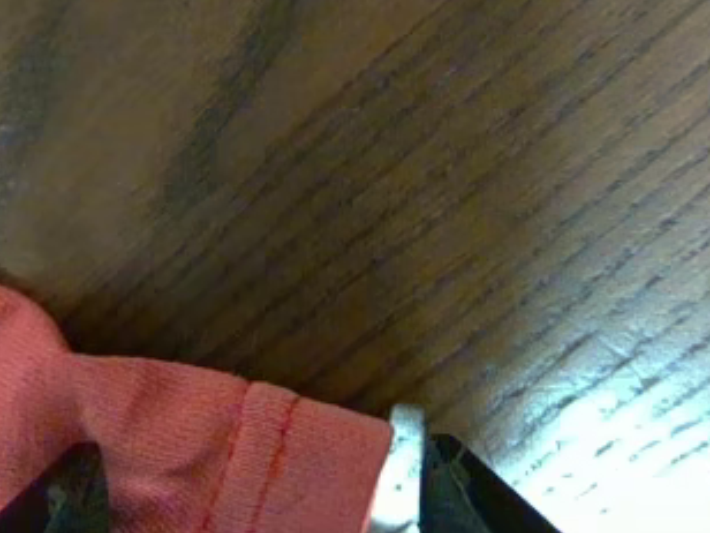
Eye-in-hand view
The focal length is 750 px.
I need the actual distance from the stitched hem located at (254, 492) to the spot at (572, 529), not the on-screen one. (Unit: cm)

~4.3 centimeters

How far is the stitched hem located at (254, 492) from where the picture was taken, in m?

~0.092 meters

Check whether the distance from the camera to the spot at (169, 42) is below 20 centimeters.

Yes

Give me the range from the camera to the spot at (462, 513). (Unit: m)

~0.080 meters

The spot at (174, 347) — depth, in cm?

~10.1 centimeters

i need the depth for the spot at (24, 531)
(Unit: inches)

~2.6 inches

